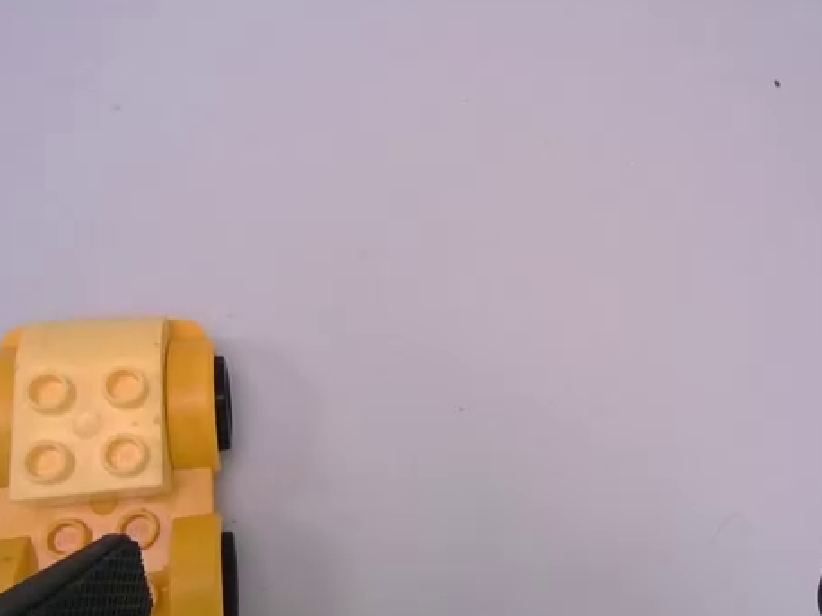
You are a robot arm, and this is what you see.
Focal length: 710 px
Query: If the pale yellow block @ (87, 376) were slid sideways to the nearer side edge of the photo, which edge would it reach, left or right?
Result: Left.
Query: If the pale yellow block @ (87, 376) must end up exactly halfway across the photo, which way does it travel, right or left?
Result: Right.
